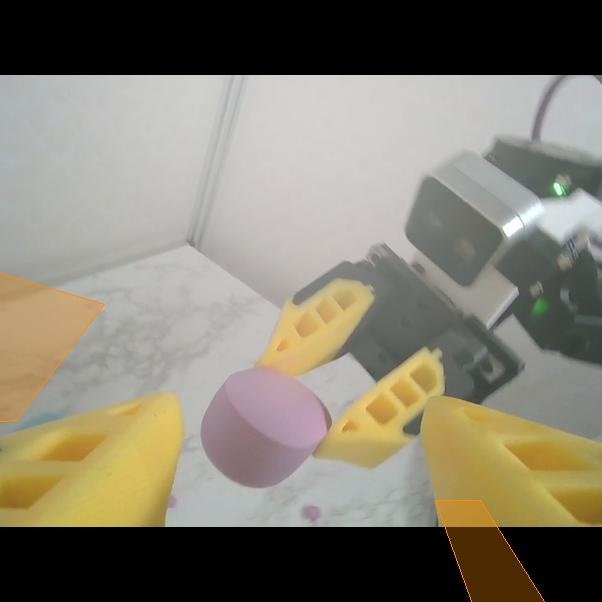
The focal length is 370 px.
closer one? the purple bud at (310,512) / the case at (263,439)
The case

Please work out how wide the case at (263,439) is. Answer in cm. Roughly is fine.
Approximately 4 centimetres

